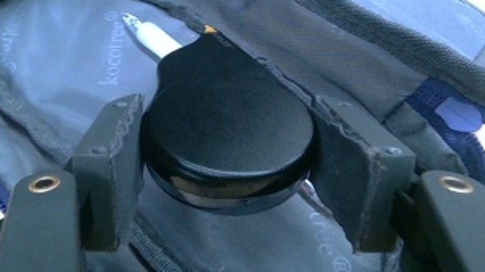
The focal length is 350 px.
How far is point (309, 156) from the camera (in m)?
0.087
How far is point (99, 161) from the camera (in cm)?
6.9
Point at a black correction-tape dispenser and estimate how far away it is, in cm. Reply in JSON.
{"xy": [228, 128], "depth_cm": 9.1}
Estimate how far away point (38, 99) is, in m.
0.148
